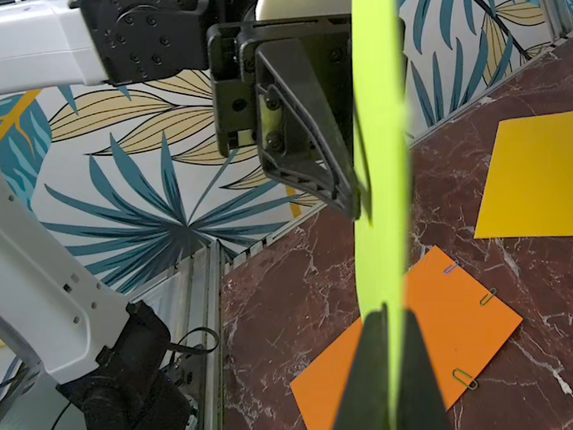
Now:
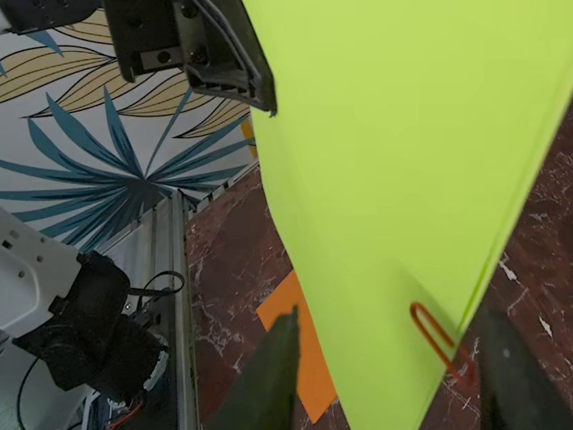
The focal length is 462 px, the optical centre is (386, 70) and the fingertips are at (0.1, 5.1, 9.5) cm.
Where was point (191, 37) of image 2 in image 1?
[271, 125]
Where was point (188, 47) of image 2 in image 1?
[267, 134]
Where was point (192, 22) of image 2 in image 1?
[274, 114]
